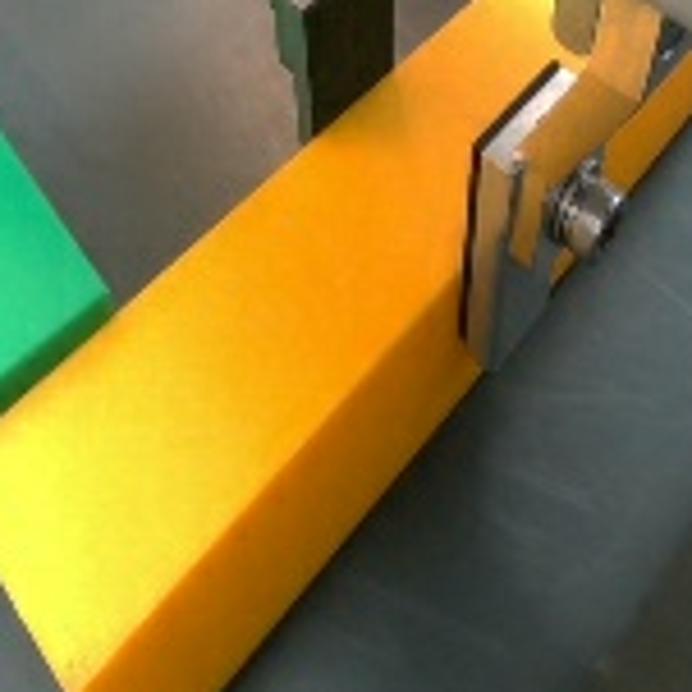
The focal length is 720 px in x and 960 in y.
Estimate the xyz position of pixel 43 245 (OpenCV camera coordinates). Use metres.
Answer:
(-0.051, -0.013, 0.125)

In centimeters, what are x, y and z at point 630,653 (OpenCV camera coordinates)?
(5.1, 4.2, 12.4)

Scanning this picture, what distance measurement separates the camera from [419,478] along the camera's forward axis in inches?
6.03

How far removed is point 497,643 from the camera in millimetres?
137

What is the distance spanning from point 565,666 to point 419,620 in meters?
0.03

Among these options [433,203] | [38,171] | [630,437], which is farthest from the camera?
[38,171]

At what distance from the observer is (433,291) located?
0.399 ft

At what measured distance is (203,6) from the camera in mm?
226

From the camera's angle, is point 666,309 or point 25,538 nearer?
point 25,538

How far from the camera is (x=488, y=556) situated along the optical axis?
14.5 cm

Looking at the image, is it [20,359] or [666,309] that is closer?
[20,359]

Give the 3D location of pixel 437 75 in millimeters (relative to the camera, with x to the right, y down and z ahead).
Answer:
(19, -41, 147)

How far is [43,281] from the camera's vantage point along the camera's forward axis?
122 millimetres

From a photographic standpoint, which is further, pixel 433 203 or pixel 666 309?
pixel 666 309

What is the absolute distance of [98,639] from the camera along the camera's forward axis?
0.10 metres

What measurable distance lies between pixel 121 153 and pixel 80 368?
0.09 metres

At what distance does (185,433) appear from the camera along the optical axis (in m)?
0.11

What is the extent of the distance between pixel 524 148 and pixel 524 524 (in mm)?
67

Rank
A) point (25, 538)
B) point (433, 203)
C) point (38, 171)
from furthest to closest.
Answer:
point (38, 171) > point (433, 203) > point (25, 538)

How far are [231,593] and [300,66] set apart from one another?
7.4 centimetres

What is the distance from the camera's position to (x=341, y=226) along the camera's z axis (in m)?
0.13

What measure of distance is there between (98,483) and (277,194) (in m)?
0.05
